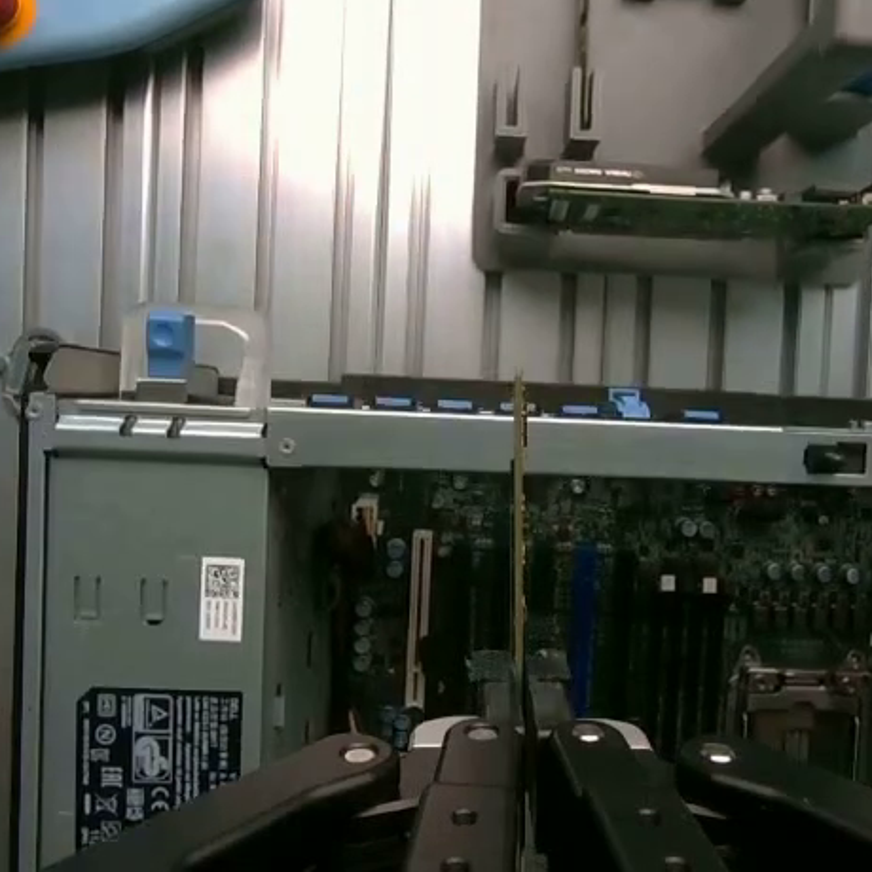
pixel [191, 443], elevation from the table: 0.166 m
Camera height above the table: 0.389 m
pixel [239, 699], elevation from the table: 0.160 m
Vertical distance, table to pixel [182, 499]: 0.162 m
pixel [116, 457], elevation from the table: 0.163 m
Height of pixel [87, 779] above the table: 0.160 m
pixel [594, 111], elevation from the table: 0.025 m
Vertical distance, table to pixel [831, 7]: 0.140 m
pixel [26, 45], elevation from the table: 0.039 m
